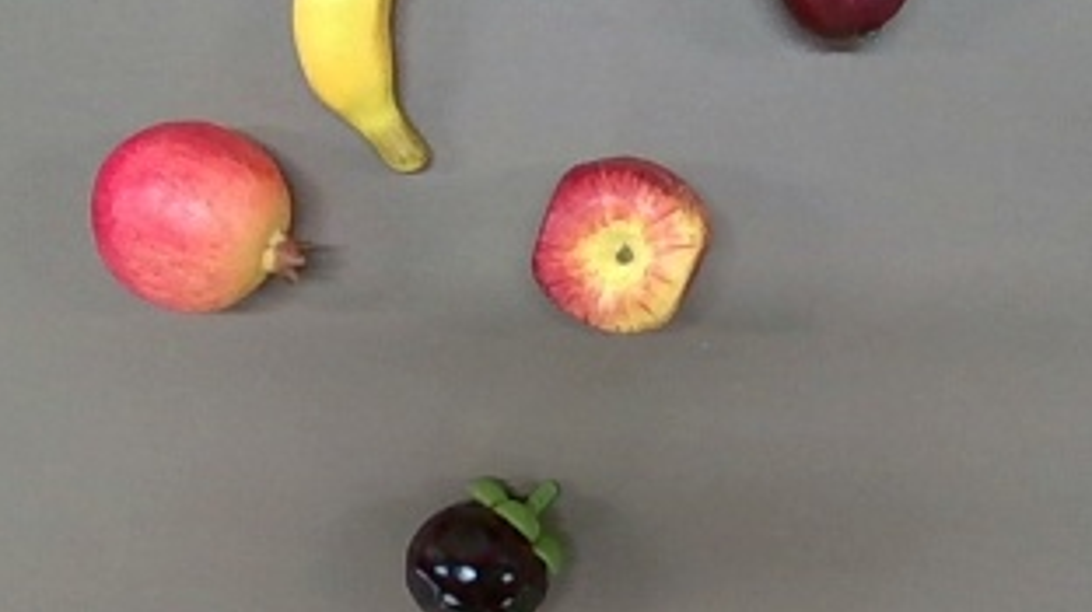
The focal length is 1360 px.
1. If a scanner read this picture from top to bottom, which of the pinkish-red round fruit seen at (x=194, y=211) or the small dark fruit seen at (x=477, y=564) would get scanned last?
the small dark fruit
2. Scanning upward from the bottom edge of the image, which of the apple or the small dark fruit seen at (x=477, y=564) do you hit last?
the apple
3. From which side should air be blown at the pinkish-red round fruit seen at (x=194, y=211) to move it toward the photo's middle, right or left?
left
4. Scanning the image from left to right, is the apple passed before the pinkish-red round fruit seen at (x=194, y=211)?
no
